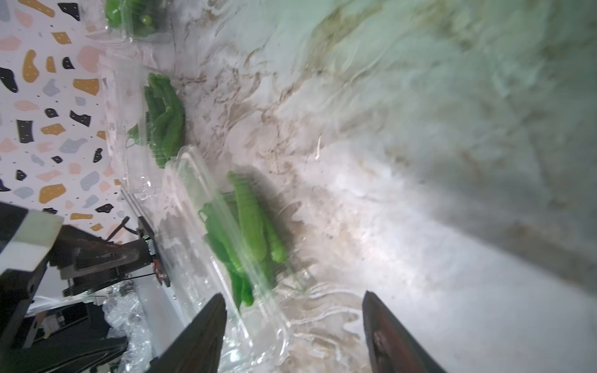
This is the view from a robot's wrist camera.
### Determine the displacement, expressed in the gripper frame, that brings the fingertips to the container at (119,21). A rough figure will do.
Approximately 25 cm left, 15 cm up and 29 cm forward.

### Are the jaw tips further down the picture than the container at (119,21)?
Yes.

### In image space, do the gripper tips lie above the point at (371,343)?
Yes.

